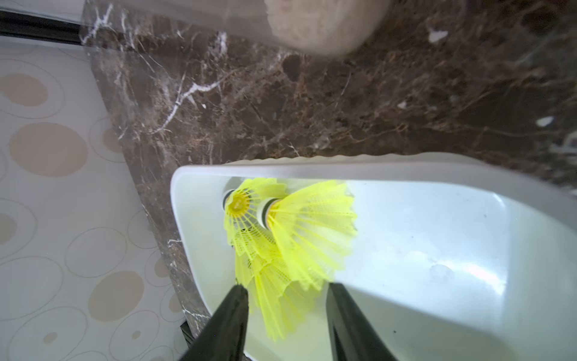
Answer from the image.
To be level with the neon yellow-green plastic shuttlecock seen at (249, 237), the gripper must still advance 7.6 cm.
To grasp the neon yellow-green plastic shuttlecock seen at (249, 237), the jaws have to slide left.
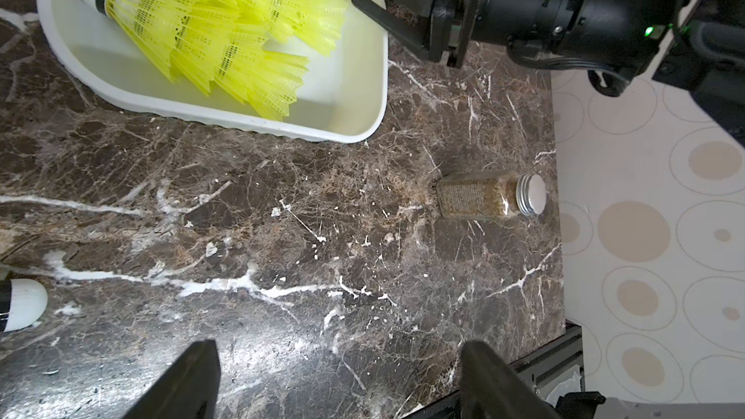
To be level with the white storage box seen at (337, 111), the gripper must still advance 27.5 cm.
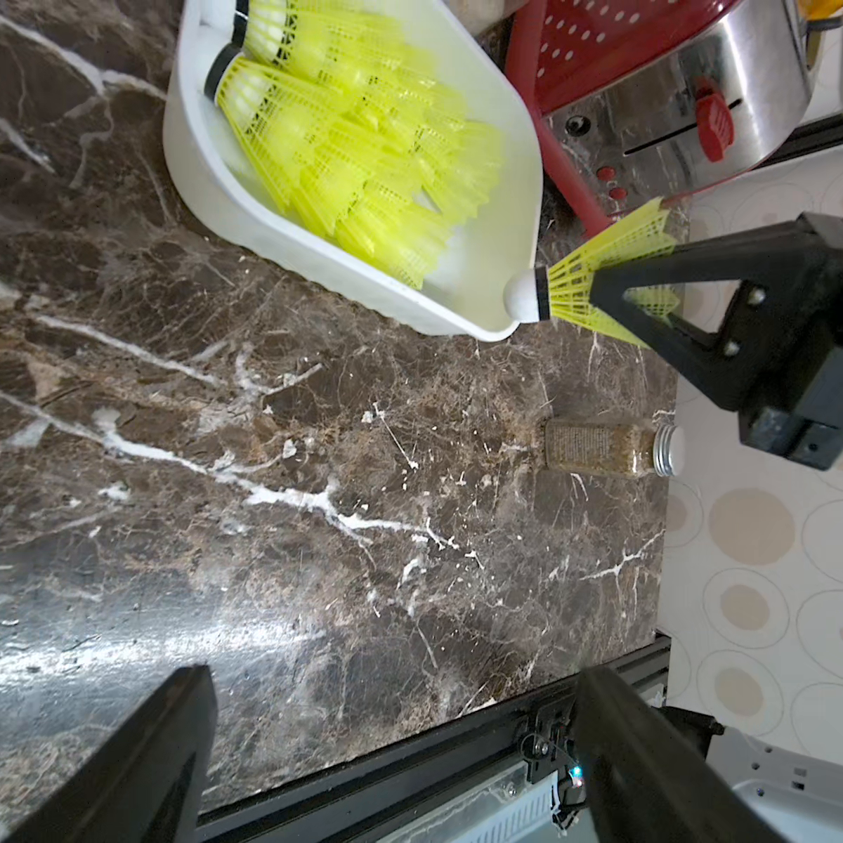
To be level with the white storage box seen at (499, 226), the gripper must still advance 32.3 cm.
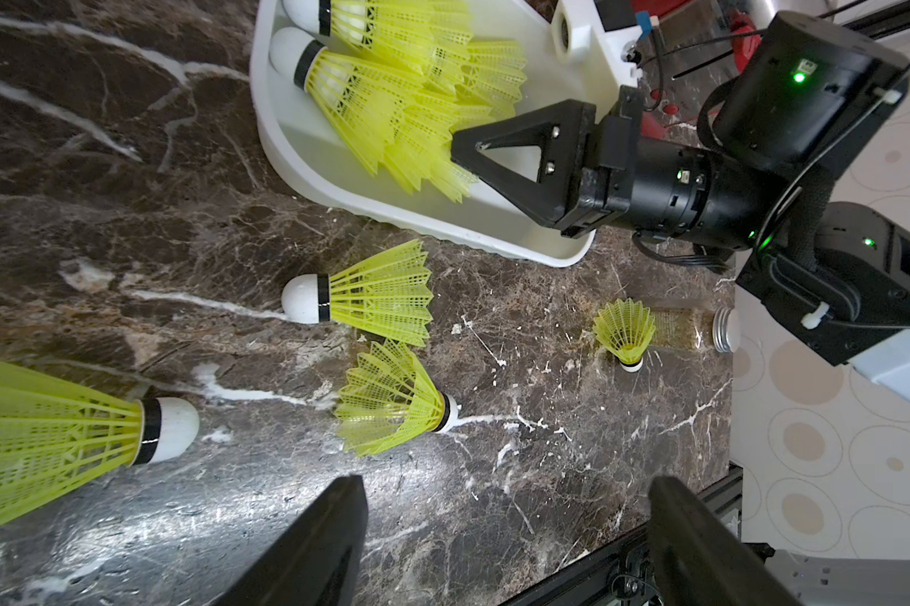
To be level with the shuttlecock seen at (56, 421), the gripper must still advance 4.0 cm.
